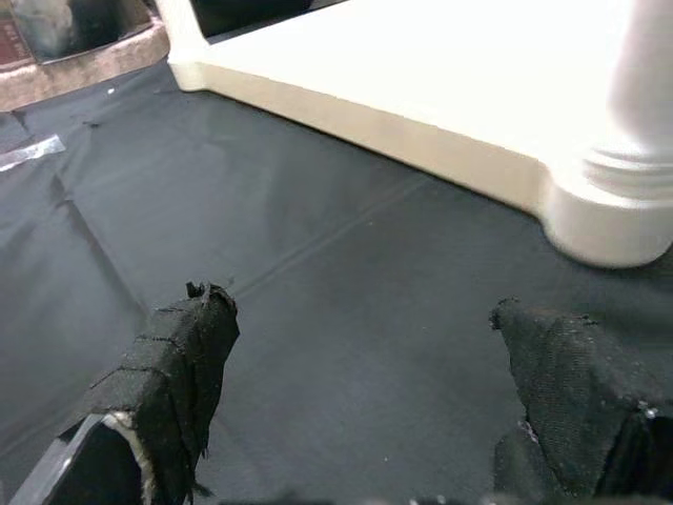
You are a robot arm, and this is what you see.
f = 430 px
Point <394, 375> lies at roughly 16.0cm from the camera.
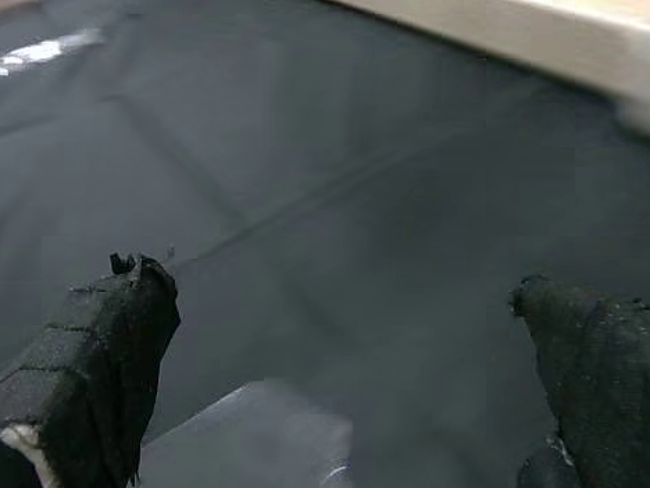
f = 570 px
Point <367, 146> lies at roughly 27.1cm from the camera.
